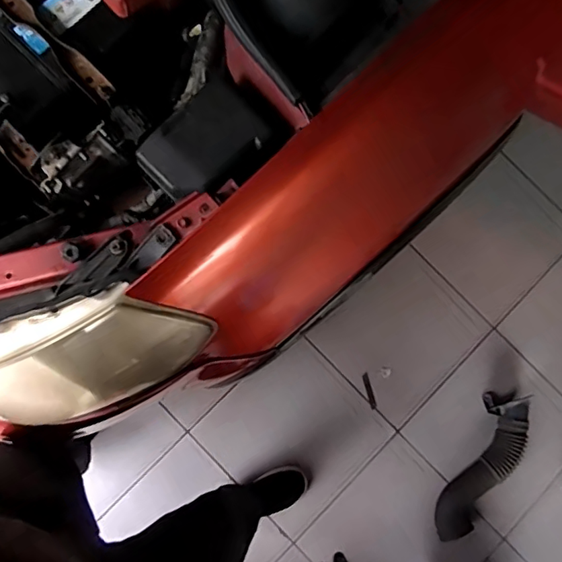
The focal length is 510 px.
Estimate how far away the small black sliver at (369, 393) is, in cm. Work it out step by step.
Endpoints: (364, 372), (374, 410)
Real size ≈ 10.7 cm
Size in pixels = √((374 - 364)² + (410 - 372)²) = 39 px
Depth = focal length × real size / size in pixels = 510 × 10.7 / 39 = 139.9 cm
